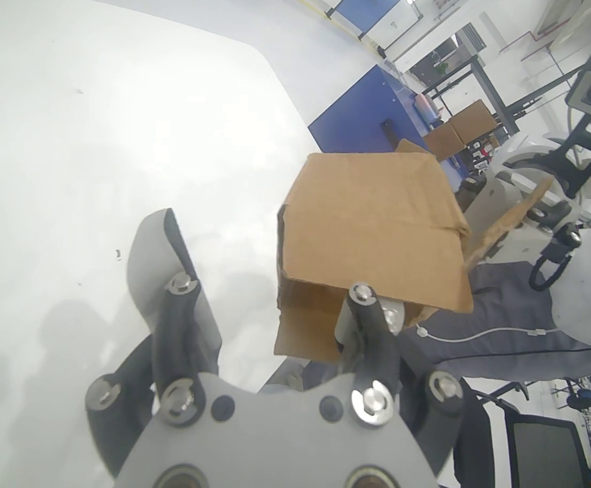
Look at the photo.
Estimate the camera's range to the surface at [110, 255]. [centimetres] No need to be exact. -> 24 cm
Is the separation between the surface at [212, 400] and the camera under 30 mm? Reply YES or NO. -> NO
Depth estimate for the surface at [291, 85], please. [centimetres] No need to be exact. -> 220 cm
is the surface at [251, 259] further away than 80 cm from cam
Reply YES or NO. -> NO
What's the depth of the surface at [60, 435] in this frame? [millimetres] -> 175 mm
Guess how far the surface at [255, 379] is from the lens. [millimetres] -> 306 mm
